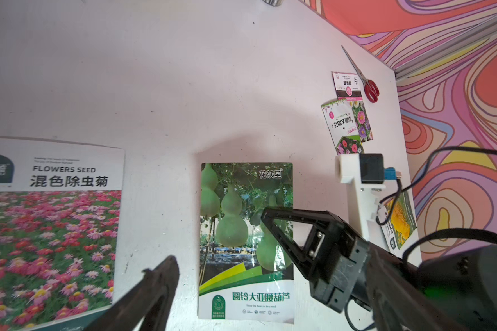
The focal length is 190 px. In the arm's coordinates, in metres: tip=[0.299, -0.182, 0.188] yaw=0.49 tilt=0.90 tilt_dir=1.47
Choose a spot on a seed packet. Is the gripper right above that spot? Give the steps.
Seed packet: at (246, 285)
Spot straight below the gripper: (189, 232)
Error right in the picture ~ 0.061 m
Error up in the picture ~ -0.058 m
Picture right, in the arm's axes = (cos(yaw), sin(yaw)) = (cos(0.49), sin(0.49)) = (0.882, 0.471)
Picture up, in the arm's axes = (-sin(yaw), cos(yaw)) = (-0.471, 0.882)
Move = error right * picture right + error up * picture up = 0.061 * (0.882, 0.471) + (-0.058) * (-0.471, 0.882) = (0.081, -0.022) m
New position = tip + move = (0.299, -0.182) + (0.081, -0.022) = (0.380, -0.204) m
Length of the move = sqrt(0.081**2 + (-0.022)**2) = 0.084 m
Lined up (within 0.02 m)? 0.084 >= 0.02, so no
